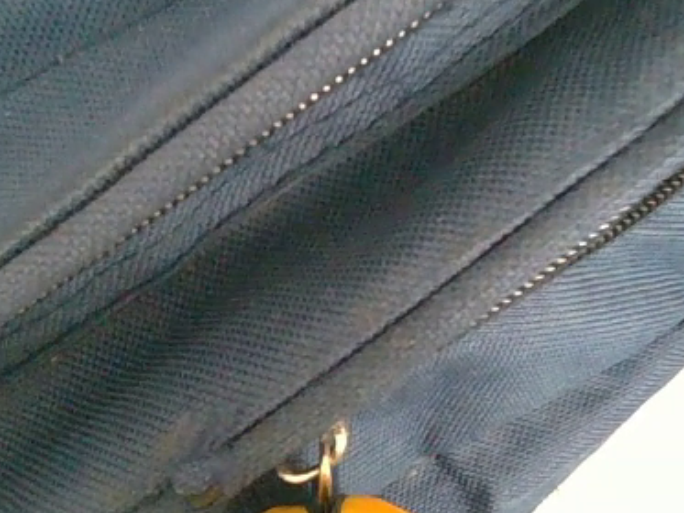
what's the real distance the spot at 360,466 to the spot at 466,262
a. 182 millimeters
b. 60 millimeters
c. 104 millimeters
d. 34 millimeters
d
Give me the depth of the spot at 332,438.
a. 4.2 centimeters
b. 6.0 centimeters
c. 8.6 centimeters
c
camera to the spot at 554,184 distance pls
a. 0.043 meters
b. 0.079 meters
b
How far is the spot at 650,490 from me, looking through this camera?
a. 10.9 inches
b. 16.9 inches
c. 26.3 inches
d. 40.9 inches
a
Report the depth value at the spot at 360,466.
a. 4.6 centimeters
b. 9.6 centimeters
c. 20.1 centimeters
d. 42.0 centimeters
b
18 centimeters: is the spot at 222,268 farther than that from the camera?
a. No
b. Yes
a
